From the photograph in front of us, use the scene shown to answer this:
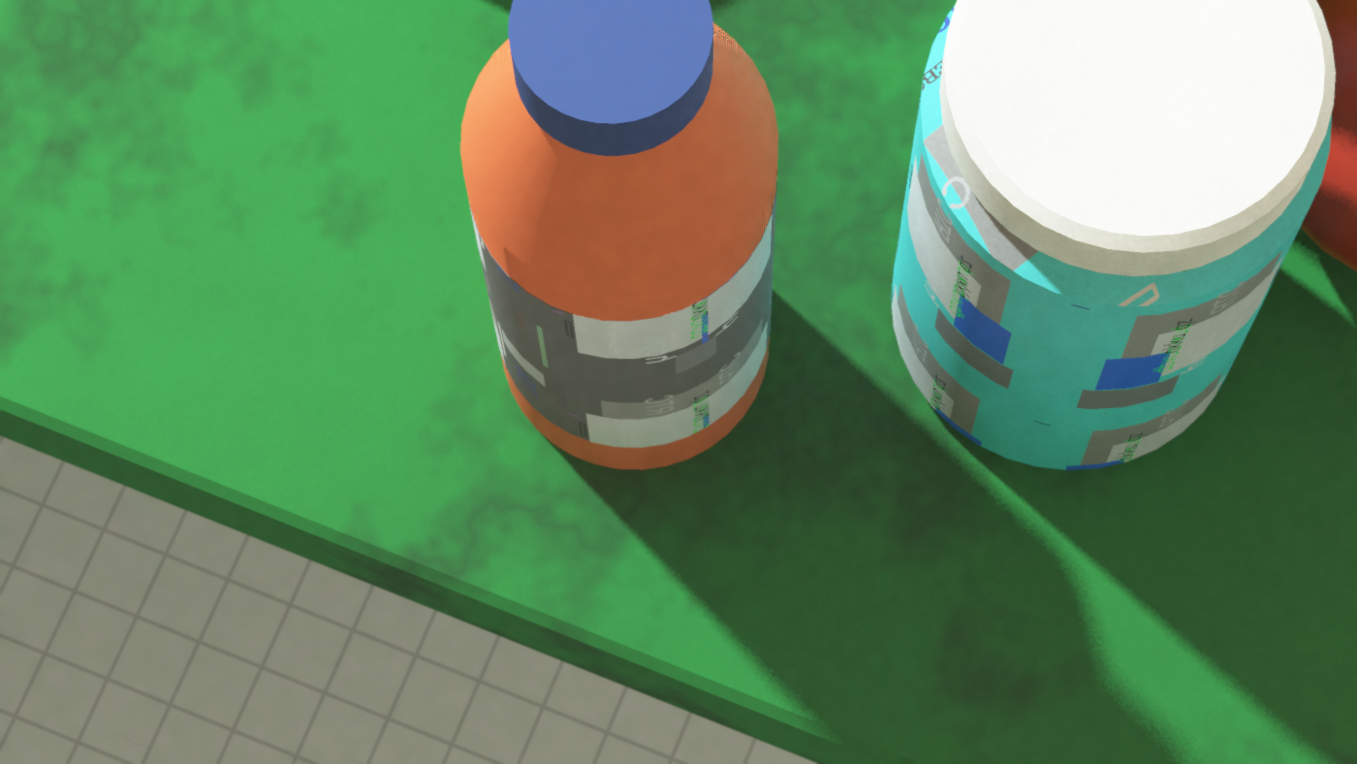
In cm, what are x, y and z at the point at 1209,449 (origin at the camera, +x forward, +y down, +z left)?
(61.2, 1.3, -9.9)

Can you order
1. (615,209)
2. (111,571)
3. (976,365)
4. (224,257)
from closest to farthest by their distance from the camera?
(615,209) → (976,365) → (224,257) → (111,571)

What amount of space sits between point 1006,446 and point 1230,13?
117 millimetres

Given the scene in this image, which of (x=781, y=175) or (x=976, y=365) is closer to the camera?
(x=976, y=365)

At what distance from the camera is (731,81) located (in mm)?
506

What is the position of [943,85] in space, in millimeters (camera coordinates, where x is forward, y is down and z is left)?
(511, -46, -41)

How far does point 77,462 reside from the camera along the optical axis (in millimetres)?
638

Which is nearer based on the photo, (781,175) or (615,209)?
(615,209)

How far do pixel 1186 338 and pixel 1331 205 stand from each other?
2.37 inches

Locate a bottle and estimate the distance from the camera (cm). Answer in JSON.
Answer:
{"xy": [625, 223], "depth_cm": 50.2}

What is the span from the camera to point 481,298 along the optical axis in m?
0.62

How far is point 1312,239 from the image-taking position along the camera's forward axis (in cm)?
60.2

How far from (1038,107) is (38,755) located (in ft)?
3.43

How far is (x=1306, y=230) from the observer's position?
600 millimetres

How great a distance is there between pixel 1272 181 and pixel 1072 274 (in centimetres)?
3.5

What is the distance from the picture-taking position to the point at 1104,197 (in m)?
0.50

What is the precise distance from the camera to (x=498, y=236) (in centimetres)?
51.6

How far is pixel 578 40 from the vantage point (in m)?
0.48
